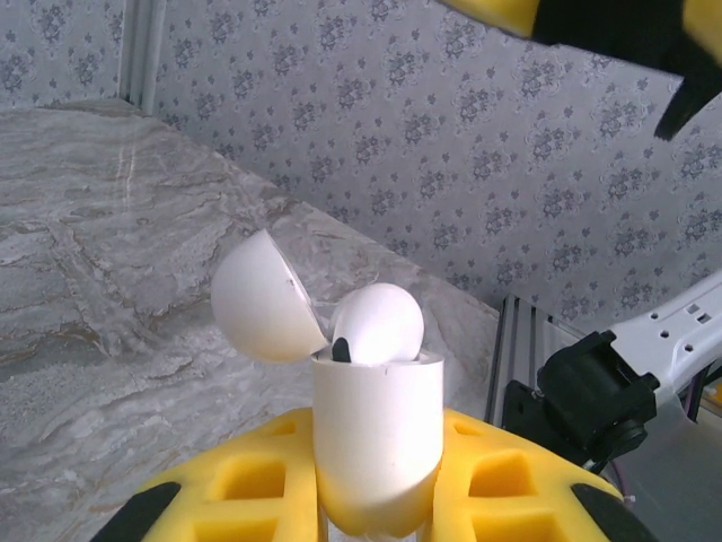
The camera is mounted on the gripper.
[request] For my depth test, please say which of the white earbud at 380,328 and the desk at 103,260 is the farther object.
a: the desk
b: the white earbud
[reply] a
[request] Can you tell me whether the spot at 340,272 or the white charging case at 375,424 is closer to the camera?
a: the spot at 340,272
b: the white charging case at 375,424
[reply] b
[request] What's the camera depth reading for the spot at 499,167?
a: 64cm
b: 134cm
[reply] a
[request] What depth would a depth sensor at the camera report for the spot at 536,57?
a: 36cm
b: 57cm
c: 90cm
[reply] b
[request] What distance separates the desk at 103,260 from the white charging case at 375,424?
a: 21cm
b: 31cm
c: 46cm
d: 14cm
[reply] c
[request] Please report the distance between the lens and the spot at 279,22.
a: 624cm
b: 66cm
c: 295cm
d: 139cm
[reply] b
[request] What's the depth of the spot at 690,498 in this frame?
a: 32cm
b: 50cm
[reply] b
